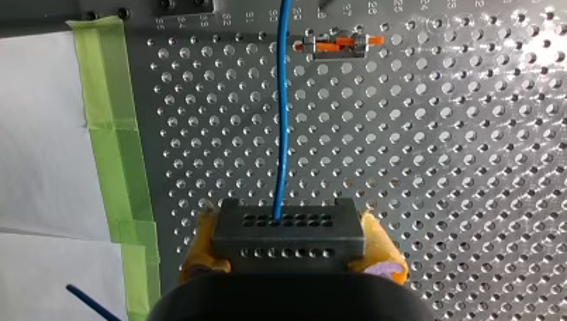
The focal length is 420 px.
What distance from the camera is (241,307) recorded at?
7.7 cm

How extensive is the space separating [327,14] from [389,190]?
0.521 ft

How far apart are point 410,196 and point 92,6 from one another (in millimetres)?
326

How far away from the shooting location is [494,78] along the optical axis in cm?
34.0

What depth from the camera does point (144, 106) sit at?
39.2cm

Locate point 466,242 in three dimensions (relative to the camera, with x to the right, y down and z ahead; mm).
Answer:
(164, 74, 381)

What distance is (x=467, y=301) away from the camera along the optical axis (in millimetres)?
393

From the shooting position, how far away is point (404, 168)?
370mm

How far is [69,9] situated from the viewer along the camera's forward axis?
38.2cm

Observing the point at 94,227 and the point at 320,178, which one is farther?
the point at 94,227

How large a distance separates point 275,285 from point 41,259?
469 mm

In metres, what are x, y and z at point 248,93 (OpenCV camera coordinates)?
(-0.031, -0.059, 0.374)

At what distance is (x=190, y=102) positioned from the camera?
385 millimetres

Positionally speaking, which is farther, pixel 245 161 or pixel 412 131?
pixel 245 161

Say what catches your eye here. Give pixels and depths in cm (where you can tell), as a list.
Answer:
- table [473, 165]: 36.0 cm
- blue cable [283, 131]
- connector [287, 227]: 11.6 cm

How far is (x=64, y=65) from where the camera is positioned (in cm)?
39.4

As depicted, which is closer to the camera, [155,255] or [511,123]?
[511,123]

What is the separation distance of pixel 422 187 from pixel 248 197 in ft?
0.518
